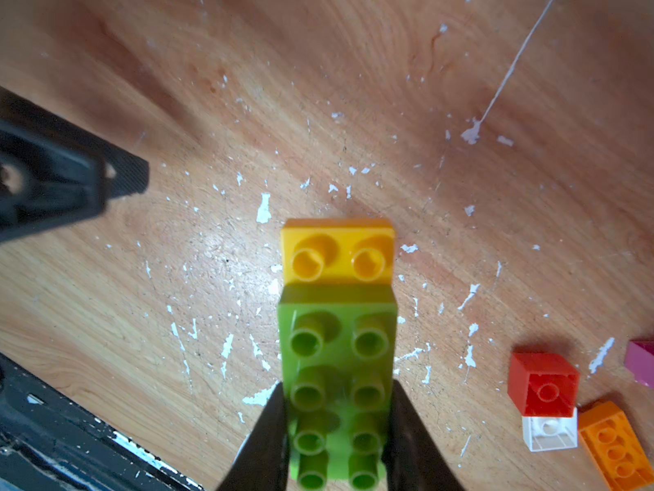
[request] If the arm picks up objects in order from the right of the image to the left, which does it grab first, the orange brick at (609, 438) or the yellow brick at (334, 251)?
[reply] the orange brick
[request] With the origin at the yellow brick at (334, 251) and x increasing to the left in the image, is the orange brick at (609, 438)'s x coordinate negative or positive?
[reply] negative
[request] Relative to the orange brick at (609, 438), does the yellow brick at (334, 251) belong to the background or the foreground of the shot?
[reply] the foreground
